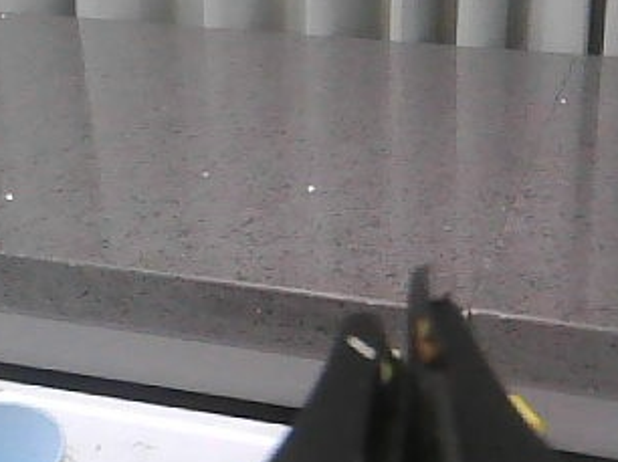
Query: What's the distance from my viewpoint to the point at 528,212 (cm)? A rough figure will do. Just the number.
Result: 69
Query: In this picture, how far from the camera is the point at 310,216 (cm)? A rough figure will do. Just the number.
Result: 69
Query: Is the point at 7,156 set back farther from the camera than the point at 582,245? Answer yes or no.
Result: yes
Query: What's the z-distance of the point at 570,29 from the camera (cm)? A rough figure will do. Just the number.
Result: 112
